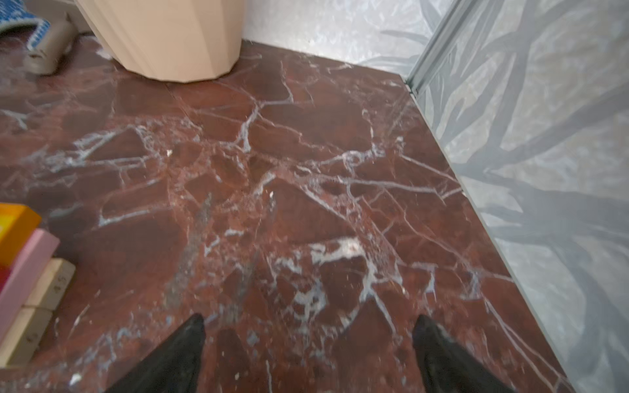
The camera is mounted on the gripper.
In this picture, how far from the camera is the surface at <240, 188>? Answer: 20.7 cm
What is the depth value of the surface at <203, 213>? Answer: 18.6 cm
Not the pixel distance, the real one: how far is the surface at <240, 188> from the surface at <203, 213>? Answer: 3.8 cm
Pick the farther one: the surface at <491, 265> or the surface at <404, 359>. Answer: the surface at <491, 265>
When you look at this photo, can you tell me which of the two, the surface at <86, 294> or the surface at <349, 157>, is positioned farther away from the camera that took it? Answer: the surface at <349, 157>
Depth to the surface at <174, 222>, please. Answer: 17.6 cm
